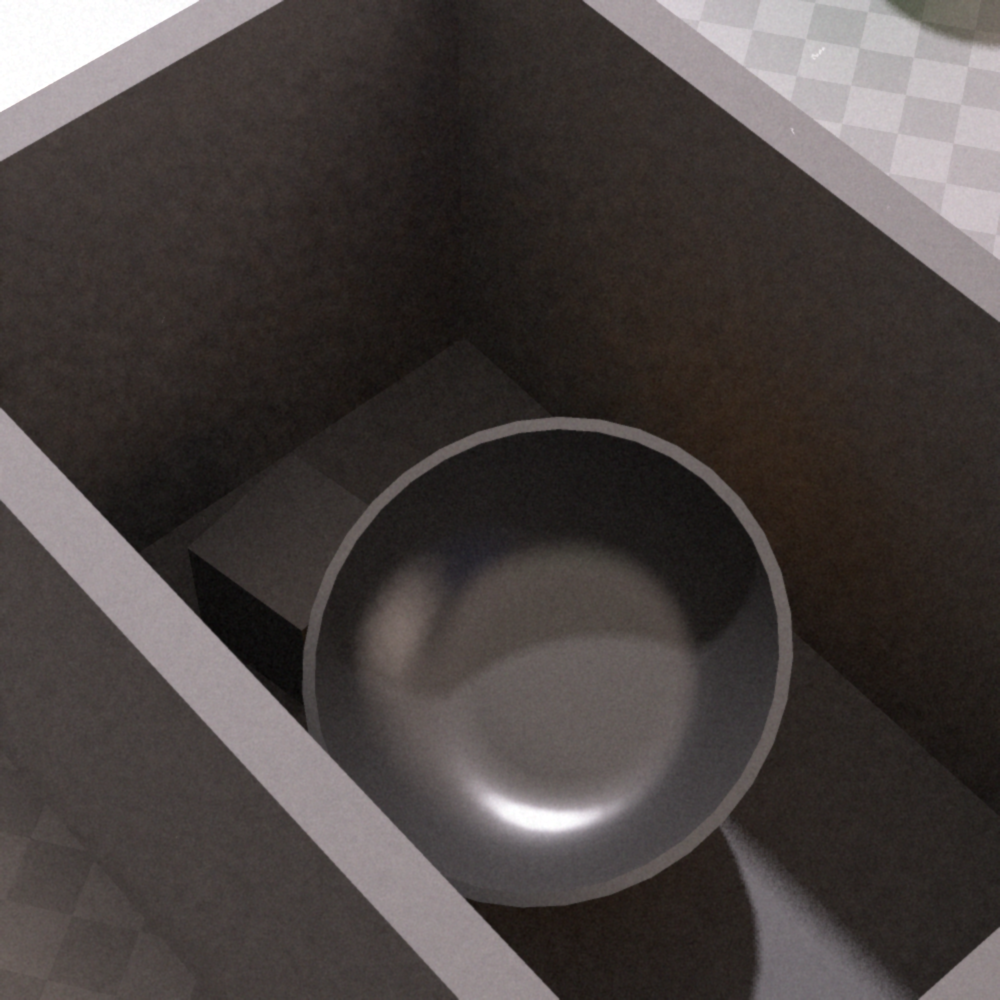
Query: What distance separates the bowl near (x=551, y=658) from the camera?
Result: 55.4cm
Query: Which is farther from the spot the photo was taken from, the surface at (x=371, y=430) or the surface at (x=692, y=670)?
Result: The surface at (x=371, y=430)
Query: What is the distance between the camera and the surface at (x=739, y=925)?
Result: 60.0cm
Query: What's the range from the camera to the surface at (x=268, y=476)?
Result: 63.3cm
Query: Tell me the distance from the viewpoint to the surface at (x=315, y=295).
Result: 64.6cm
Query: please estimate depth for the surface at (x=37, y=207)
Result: 54.6cm
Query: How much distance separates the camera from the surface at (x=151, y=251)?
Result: 58.5cm
